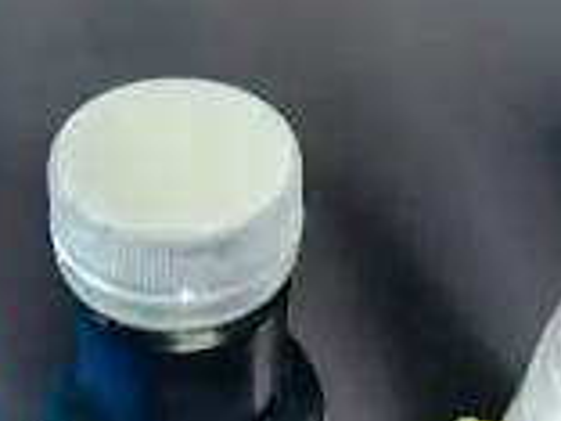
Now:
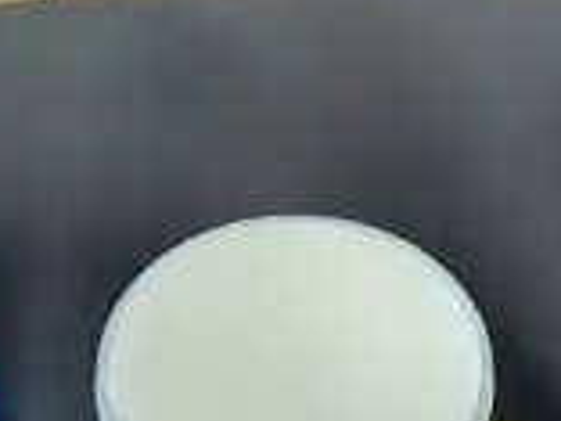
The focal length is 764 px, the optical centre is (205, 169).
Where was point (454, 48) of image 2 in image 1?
[384, 13]
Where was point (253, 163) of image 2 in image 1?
hidden
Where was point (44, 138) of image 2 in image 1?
[1, 81]
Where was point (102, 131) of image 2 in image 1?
[54, 76]
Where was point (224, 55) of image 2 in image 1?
[169, 12]
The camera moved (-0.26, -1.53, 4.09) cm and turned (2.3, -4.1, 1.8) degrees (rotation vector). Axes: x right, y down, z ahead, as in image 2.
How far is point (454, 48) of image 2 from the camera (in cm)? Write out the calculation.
Same point in image 1: (384, 13)
Lens distortion: too large to triangulate
Depth ≈ 49.7 cm
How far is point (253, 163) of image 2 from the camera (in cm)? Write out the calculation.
Same point in image 1: hidden, so can't triangulate
Depth ≈ 41.6 cm
